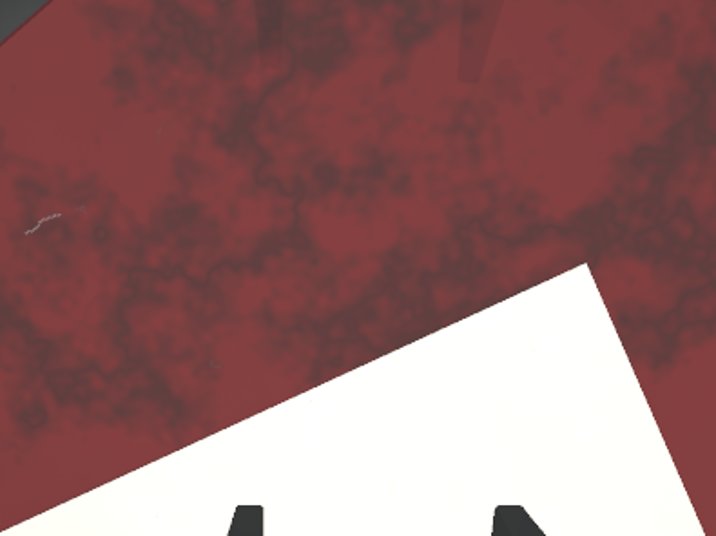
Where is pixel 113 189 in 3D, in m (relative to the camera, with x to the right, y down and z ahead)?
(-0.090, -0.029, 0.263)

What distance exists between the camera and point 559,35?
0.26 metres

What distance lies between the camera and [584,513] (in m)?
0.29

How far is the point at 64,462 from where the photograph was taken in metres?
0.28

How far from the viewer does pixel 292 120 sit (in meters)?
0.26

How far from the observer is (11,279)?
0.27m

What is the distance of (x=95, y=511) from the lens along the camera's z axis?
0.28 meters

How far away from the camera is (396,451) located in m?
0.28

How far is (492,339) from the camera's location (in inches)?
10.95

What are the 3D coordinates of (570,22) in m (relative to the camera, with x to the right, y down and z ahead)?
(0.071, -0.083, 0.261)

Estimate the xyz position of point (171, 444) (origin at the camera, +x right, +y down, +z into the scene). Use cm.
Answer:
(-7.4, 7.0, 28.0)

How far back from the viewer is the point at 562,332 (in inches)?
10.97
